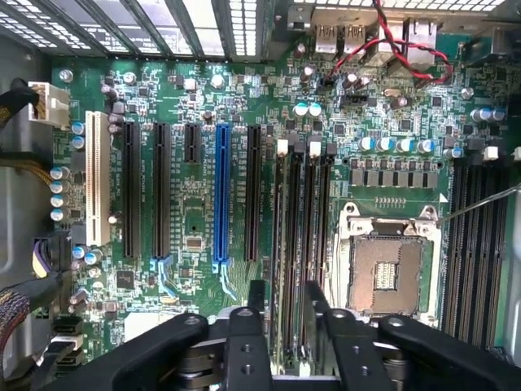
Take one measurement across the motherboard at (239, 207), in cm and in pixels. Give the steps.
True size ≈ 28.9 cm
Endpoints: (53, 215), (479, 197)
Apparent size = √((479 - 53)² + (215 - 197)²) = 426 px
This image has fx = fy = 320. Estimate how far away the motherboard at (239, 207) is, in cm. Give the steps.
Distance from the camera = focal length × true size / apparent size = 320 × 28.9 / 426 = 21.7 cm
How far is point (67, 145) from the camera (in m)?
0.214
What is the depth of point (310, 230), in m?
0.221
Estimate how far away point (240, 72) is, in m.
0.215
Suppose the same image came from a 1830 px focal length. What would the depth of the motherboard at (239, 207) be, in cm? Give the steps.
Distance from the camera = focal length × true size / apparent size = 1830 × 28.9 / 426 = 124.1 cm
